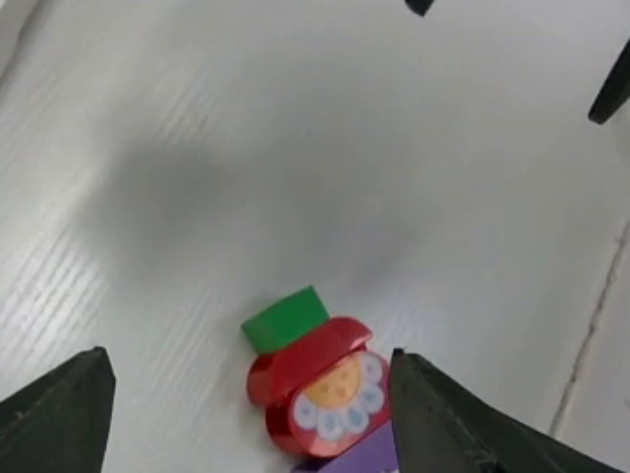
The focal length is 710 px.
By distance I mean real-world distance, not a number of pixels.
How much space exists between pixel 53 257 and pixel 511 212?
0.908 ft

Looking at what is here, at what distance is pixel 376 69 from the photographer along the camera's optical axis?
0.438 metres

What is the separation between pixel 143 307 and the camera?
0.341 metres

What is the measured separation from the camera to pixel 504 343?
1.389 feet

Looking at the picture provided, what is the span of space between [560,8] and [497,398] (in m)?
0.284

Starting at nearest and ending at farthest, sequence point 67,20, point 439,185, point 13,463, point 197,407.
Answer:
point 13,463 < point 197,407 < point 67,20 < point 439,185

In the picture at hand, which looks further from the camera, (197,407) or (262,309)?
(262,309)

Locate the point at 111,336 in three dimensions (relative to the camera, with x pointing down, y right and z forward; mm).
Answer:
(48, -98, 331)

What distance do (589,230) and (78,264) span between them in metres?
0.326

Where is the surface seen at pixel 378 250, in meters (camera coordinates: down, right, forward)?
(0.008, 0.035, 0.405)

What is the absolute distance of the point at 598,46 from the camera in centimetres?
52.3

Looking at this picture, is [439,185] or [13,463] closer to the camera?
[13,463]

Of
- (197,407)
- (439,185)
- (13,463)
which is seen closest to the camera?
(13,463)

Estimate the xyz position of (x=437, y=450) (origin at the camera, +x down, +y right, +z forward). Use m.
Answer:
(0.033, 0.019, 0.107)

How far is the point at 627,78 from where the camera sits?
0.224m

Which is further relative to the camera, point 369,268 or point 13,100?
point 369,268

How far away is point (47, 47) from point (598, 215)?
1.169ft

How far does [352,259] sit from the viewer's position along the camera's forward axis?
1.300 feet

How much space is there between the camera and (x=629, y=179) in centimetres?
50.1

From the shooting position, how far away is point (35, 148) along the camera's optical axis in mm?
340

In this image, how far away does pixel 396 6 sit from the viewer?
45.6 centimetres

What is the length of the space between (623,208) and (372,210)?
195mm

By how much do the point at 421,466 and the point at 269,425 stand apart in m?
0.236
